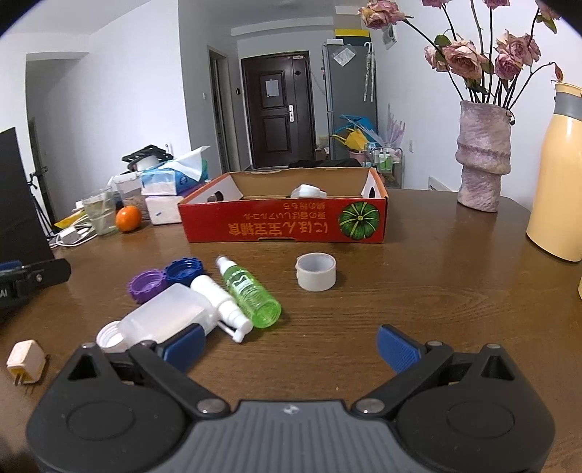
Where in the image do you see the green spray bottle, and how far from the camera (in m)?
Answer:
249,293, 0.26 metres
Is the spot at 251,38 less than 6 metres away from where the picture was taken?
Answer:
yes
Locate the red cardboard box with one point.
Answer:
287,226
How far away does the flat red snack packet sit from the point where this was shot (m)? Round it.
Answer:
I can't answer that: there isn't a flat red snack packet in the photo.
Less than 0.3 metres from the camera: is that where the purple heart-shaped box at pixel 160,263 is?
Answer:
I can't tell, because I don't see any purple heart-shaped box.
